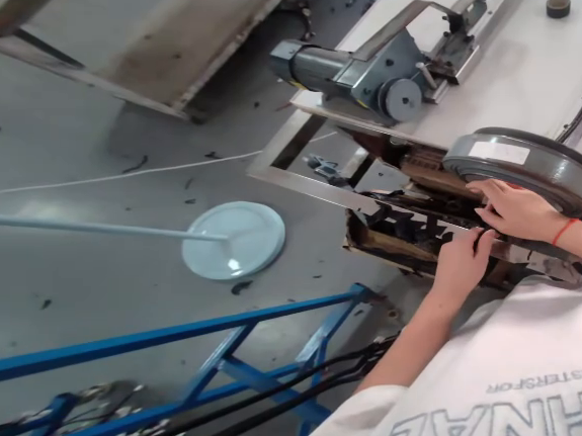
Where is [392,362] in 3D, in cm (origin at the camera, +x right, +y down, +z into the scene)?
(9.0, 21.5, 38.2)

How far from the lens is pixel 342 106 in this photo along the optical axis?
2.386ft

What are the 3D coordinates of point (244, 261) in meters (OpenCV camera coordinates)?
(-0.195, 0.273, 2.036)

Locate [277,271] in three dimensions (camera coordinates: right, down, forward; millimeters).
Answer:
(-66, 340, 1942)

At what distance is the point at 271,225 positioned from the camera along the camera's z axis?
1.96 m

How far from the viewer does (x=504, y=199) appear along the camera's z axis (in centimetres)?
34.4

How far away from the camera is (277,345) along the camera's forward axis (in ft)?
5.88

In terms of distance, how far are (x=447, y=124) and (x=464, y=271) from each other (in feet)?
1.21

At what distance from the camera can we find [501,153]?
308 millimetres

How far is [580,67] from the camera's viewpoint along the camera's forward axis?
0.43 meters

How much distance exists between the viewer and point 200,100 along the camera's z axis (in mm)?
2427

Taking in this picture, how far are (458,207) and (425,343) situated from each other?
0.68 metres

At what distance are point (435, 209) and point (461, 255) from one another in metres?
0.61

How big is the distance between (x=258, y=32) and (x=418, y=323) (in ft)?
7.82

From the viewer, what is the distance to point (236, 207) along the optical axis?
7.254ft

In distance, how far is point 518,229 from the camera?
0.32 m
